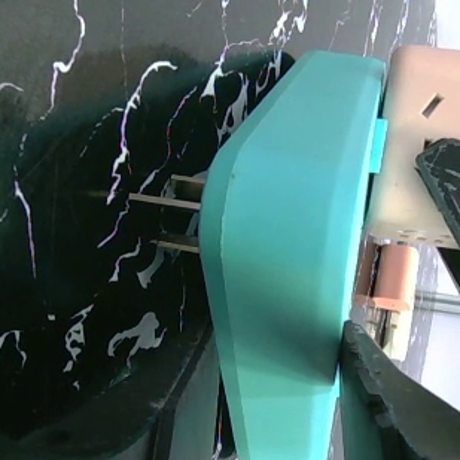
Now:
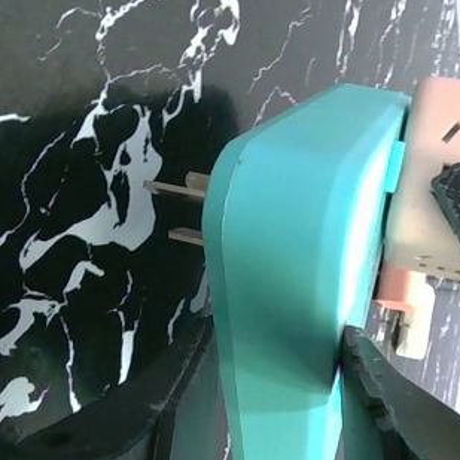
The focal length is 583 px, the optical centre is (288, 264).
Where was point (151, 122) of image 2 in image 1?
[248, 91]
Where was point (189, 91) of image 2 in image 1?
[273, 68]
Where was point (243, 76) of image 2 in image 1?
hidden
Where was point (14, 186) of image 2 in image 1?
[162, 129]
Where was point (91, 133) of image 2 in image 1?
[212, 91]
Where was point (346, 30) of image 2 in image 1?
[369, 36]
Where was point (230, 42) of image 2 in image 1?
[300, 29]
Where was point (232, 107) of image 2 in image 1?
hidden
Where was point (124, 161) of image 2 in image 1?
[229, 123]
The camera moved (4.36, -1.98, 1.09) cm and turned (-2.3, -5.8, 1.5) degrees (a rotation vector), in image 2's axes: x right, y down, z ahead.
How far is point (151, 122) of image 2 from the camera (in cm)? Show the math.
Match in image 1: (248, 91)
Lens distortion: small
With the camera's turn undone = (248, 91) rotated by (2.3, 5.8, -1.5) degrees = (302, 66)
Parallax in x = 302 - 151 = 151 px
Pixels from centre = 302 - 288 = 14 px
Depth = (focal length * move right - pixels from centre * move ahead) / parallax = (583 * 4.36 - 14 * 1.09) / 151 = (2541.88 - 15.26) / 151 = 2526.62 / 151 = 16.7 cm
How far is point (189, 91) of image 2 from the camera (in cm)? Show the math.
Match in image 1: (273, 68)
Lens distortion: small
With the camera's turn undone = (273, 68) rotated by (2.3, 5.8, -1.5) degrees = (327, 41)
Parallax in x = 327 - 189 = 138 px
Pixels from centre = 327 - 288 = 39 px
Depth = (focal length * move right - pixels from centre * move ahead) / parallax = (583 * 4.36 - 39 * 1.09) / 138 = (2541.88 - 42.51) / 138 = 2499.37 / 138 = 18.1 cm
